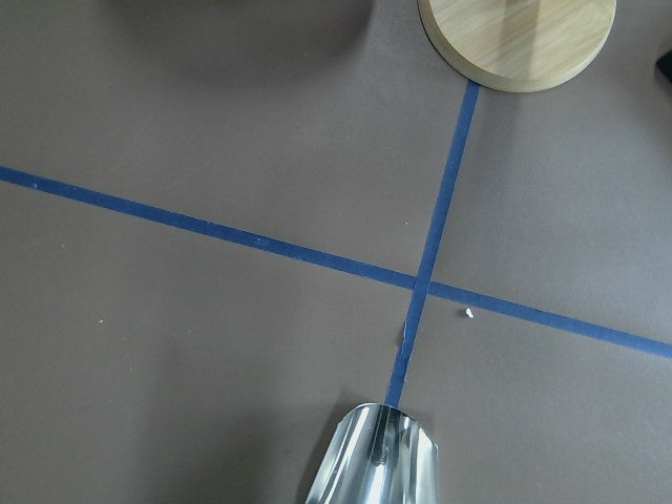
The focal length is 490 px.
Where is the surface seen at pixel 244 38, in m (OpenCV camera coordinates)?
(-0.069, -0.157, 0.360)

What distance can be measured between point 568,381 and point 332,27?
0.31 m

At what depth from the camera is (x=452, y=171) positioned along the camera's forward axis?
1.180 feet

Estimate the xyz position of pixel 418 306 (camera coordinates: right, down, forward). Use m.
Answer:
(0.059, 0.040, 0.352)

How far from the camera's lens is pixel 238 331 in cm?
34.6

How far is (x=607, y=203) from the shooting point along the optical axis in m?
0.36

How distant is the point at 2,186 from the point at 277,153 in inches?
7.76

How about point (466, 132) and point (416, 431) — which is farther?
point (466, 132)

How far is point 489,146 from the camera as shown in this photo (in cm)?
36.2

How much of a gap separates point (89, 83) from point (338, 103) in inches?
7.15

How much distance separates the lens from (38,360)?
33.9cm

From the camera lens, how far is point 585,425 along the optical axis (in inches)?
13.84

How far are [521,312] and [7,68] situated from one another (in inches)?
16.29

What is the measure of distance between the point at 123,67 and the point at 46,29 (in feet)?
0.21

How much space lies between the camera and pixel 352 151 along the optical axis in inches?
14.07

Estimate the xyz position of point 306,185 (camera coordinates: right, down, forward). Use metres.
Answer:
(-0.023, -0.048, 0.354)

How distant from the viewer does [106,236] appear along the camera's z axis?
0.35 m

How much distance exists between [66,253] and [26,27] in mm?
169

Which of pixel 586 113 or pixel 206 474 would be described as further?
pixel 586 113

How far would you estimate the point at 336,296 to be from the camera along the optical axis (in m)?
0.35
